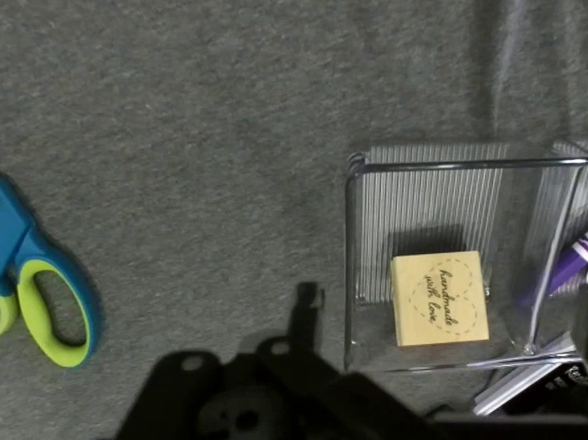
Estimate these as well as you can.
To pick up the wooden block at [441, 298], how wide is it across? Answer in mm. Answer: 55
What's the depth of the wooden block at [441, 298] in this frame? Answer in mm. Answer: 296
